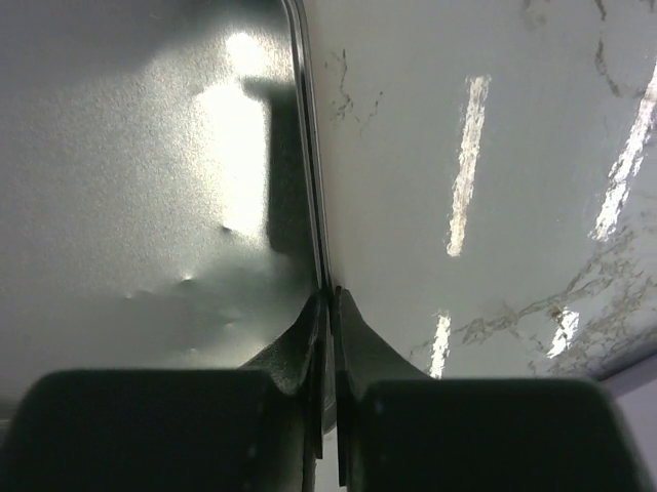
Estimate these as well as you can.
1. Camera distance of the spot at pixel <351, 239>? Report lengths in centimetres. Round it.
Seen from the camera, the spot at pixel <351, 239> lies at a depth of 14 cm.
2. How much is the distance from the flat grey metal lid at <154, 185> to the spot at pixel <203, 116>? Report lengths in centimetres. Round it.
The distance of the flat grey metal lid at <154, 185> from the spot at pixel <203, 116> is about 3 cm.
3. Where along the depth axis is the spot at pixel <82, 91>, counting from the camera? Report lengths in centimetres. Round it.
The z-distance from the camera to the spot at pixel <82, 91> is 11 cm.
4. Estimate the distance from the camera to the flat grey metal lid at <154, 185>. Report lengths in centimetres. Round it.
Measured from the camera, the flat grey metal lid at <154, 185> is 13 cm away.
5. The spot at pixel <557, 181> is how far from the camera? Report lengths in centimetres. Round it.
From the viewpoint of this photo, the spot at pixel <557, 181> is 13 cm away.
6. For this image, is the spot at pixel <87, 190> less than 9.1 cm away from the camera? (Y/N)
N
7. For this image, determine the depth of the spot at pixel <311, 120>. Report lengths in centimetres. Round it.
Measured from the camera, the spot at pixel <311, 120> is 12 cm away.
